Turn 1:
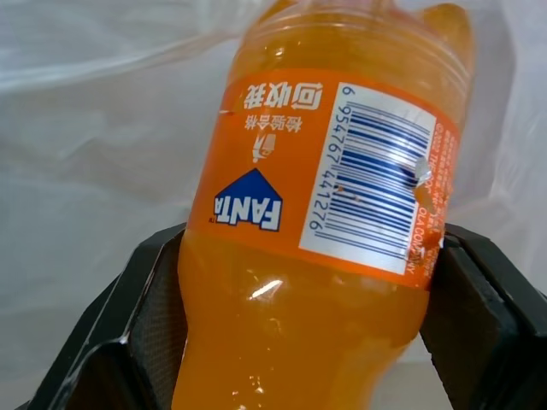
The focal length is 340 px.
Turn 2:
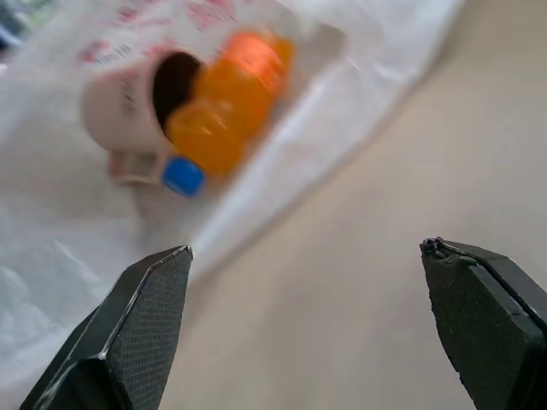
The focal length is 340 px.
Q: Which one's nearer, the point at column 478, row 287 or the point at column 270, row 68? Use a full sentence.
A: Weighing the point at column 478, row 287 against the point at column 270, row 68 for camera distance, the nearer is the point at column 478, row 287.
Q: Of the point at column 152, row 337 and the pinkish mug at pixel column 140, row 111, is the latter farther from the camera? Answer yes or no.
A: yes
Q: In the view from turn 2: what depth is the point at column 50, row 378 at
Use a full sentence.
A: The camera sees the point at column 50, row 378 at a depth of 2.2 inches.
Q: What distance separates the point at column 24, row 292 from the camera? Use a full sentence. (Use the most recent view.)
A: The point at column 24, row 292 sits 7.8 inches from the camera.
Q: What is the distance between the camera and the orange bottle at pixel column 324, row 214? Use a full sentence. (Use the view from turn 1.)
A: The distance between the lens and the orange bottle at pixel column 324, row 214 is 2.5 inches.
